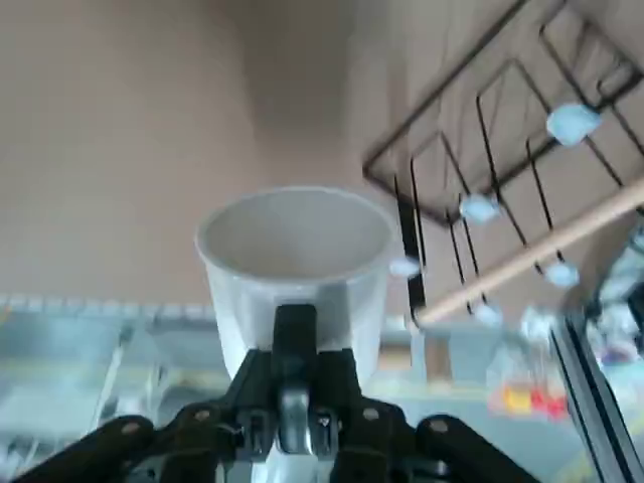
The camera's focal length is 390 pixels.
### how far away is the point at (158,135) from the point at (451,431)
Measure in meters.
0.434 metres.

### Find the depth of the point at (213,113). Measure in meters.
0.405 metres.

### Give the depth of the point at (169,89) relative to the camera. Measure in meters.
0.390 metres.

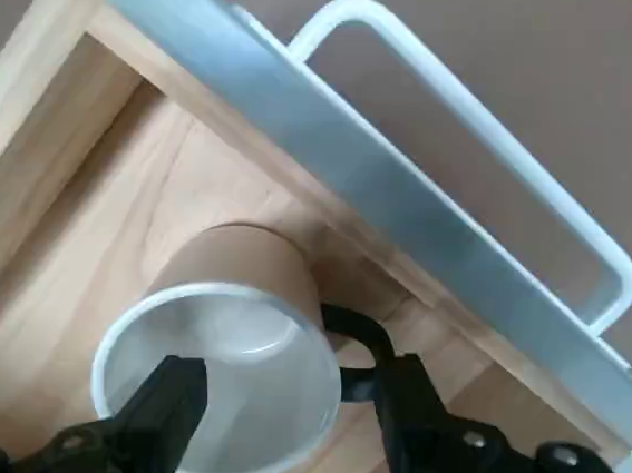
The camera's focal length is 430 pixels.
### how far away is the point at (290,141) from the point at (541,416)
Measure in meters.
0.205 metres.

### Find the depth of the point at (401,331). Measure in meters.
0.271 metres.

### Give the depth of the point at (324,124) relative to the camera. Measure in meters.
0.096 metres.

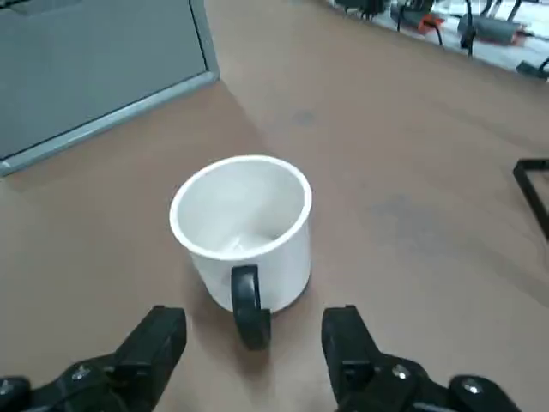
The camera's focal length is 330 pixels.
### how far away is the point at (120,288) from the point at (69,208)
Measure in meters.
0.144 metres.

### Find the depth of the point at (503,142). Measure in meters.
0.366 metres.

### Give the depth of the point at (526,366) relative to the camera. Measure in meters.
0.210 metres.

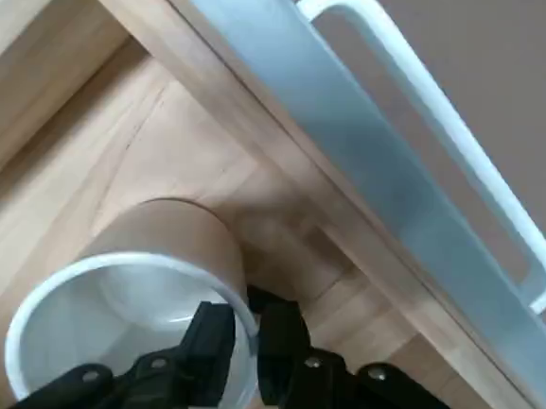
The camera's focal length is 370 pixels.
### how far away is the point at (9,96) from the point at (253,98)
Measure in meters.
0.097 metres.

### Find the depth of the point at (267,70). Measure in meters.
0.076 metres.

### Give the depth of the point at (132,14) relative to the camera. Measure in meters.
0.109 metres.

